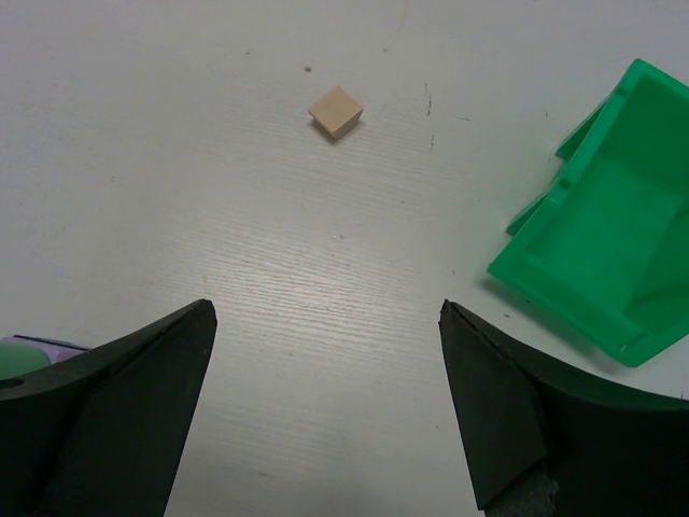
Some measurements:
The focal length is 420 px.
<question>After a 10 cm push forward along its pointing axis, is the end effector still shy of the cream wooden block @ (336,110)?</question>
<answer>Yes.</answer>
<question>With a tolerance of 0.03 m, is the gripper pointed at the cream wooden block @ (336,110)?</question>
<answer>No.</answer>
